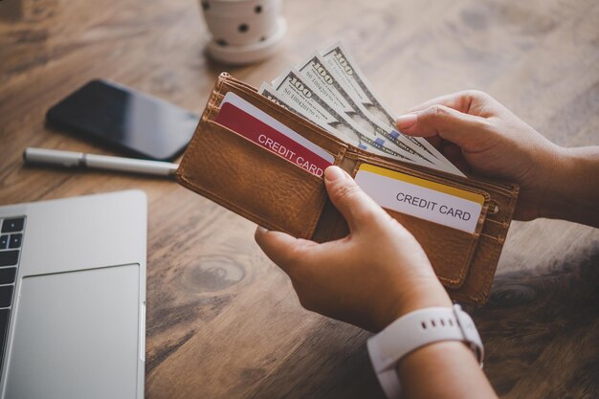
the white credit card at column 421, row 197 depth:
52.4 centimeters
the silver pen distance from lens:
64.9 centimeters
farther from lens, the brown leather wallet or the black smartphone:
the black smartphone
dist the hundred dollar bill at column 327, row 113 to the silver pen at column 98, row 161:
20.9 centimeters
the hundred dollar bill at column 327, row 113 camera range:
55.5 centimeters
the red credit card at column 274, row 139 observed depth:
52.6 centimeters
